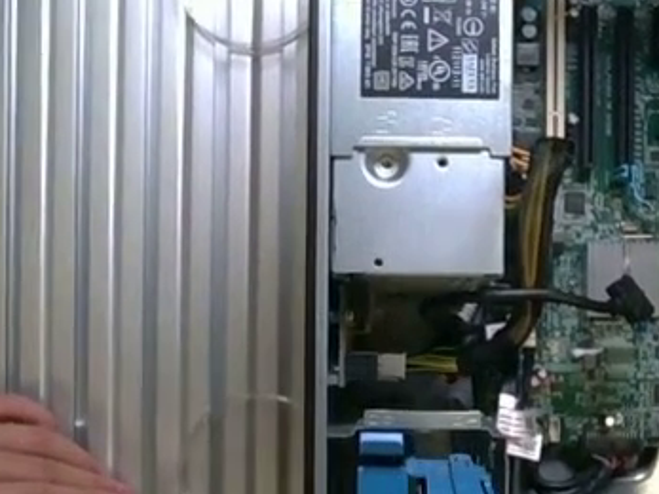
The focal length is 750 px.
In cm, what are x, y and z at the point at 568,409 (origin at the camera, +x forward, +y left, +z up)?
(40.3, -13.5, -9.1)

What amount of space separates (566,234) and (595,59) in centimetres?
9.9

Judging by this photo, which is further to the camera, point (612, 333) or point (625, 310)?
point (612, 333)

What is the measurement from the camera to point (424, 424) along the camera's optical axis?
0.27m

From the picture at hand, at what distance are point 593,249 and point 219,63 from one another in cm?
24.4

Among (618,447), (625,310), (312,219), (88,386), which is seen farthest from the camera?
(88,386)

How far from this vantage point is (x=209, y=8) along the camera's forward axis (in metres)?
0.47

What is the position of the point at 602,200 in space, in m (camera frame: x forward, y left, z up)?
(0.414, -0.154, 0.027)

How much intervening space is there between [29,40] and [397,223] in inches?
12.14

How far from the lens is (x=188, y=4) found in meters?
0.47

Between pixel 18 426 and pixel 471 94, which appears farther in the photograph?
pixel 18 426

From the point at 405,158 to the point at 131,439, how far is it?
0.875ft

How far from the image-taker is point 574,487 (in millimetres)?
383

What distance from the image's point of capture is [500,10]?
10.97 inches

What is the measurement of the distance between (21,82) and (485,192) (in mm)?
323

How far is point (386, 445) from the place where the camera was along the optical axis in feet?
0.88

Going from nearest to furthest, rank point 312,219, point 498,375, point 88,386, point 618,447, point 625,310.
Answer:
1. point 312,219
2. point 625,310
3. point 498,375
4. point 618,447
5. point 88,386

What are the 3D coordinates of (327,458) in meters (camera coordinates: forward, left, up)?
(0.264, 0.001, -0.076)

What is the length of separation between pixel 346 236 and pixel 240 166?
0.20 meters

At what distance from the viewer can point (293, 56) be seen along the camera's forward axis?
0.46 m

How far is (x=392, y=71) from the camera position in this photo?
0.917 ft

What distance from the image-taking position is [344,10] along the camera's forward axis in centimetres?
28.3

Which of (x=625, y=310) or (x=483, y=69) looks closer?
(x=483, y=69)
